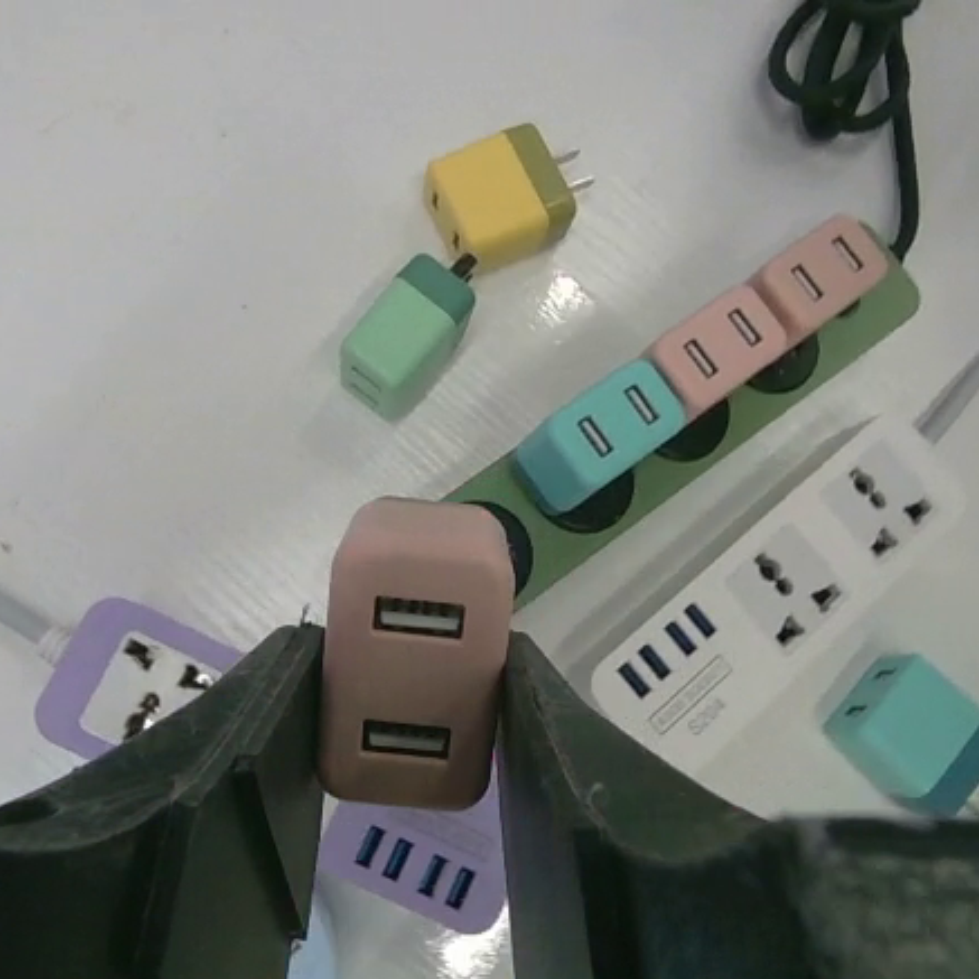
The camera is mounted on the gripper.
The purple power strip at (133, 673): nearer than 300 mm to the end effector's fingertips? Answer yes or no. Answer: Yes
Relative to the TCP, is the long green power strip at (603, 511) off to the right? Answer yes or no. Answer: Yes
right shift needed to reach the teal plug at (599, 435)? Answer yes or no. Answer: Yes
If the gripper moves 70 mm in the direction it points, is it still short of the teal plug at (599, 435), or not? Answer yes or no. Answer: Yes
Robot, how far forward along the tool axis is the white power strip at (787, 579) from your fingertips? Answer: 102 mm
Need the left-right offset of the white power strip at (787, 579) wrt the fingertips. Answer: Right: 124 mm
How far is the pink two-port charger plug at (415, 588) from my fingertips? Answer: 31 mm
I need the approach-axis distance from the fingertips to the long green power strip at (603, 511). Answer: 116 mm
